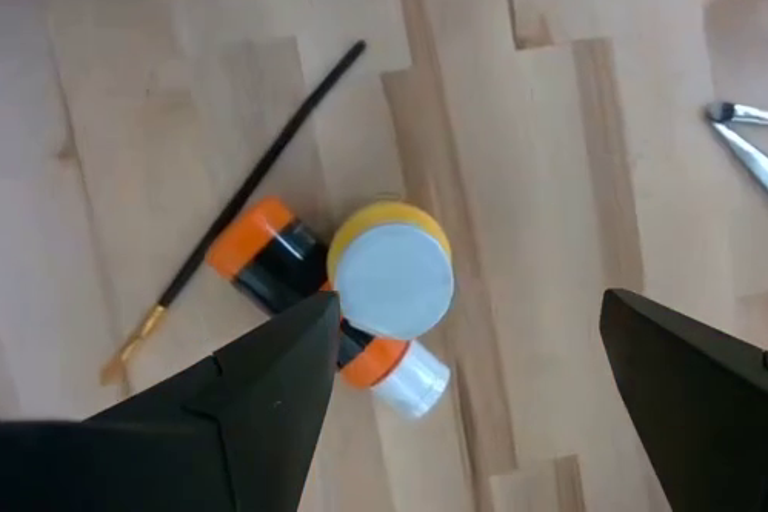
If the column index for the white cap at column 413, row 386 were accidentally copied from the paint bottle at column 270, row 252, would it be too large or too small, with columns numbered left to right?

too small

Suppose a calibration error shifted a marker from the paint bottle at column 270, row 252 to the white cap at column 413, row 386. In which direction is the shift, right or left?

right

Reading the photo as a north-up map, which of the paint bottle at column 270, row 252 or the white cap at column 413, row 386 would you reach first when walking in from its northern edge?

the paint bottle

